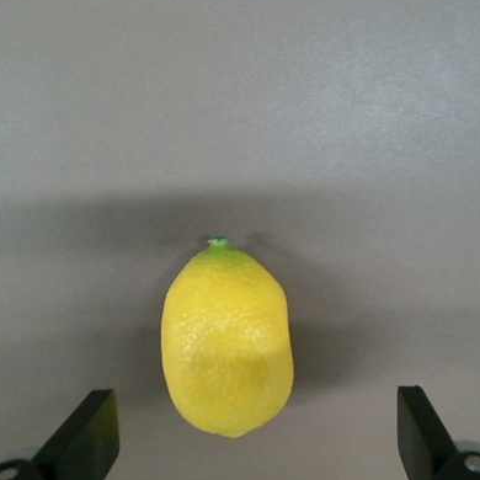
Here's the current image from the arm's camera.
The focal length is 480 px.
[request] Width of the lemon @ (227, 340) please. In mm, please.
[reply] My estimate is 58 mm.
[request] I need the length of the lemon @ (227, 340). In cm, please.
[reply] Roughly 9.5 cm at its longest.
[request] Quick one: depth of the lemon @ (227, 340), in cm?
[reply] Somewhere near 20.4 cm.
